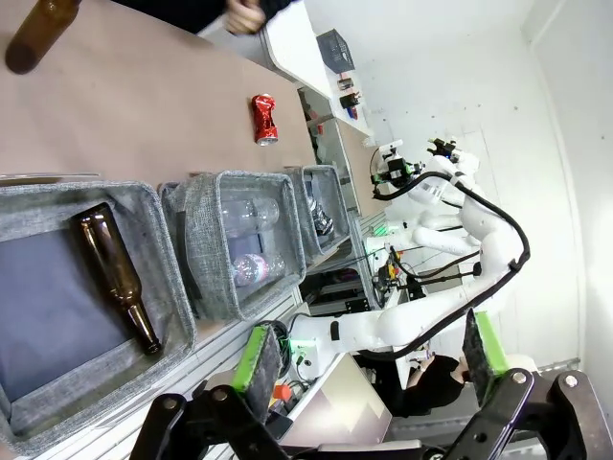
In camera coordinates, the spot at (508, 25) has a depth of 248cm.
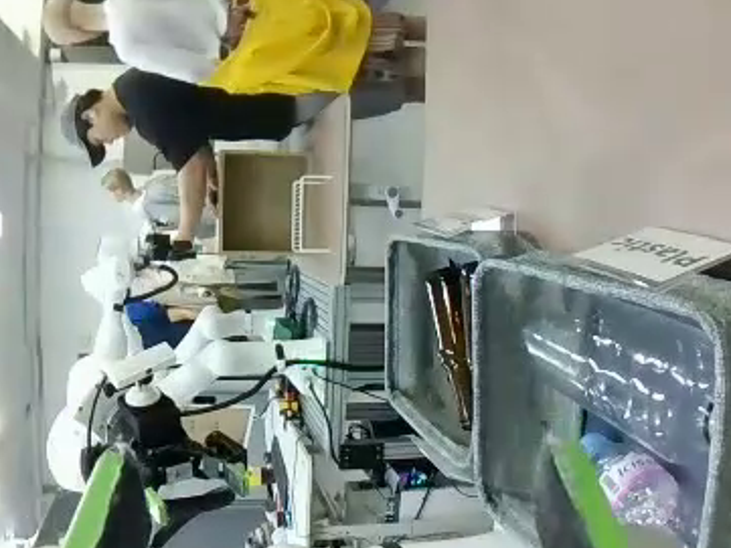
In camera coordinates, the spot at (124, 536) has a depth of 12cm.
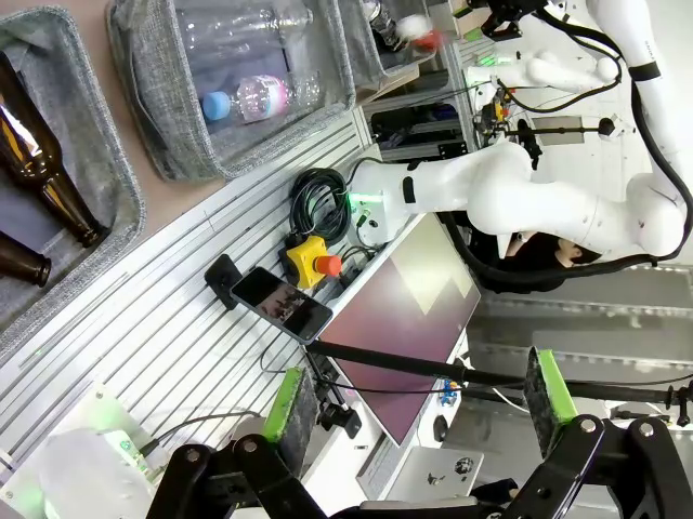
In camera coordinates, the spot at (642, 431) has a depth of 8cm.
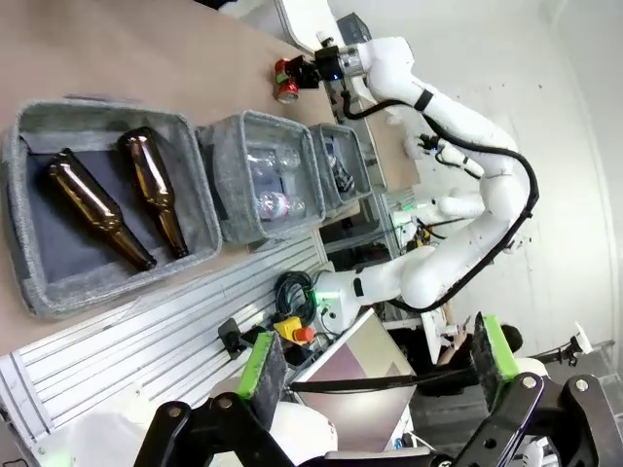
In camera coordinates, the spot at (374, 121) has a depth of 201cm.
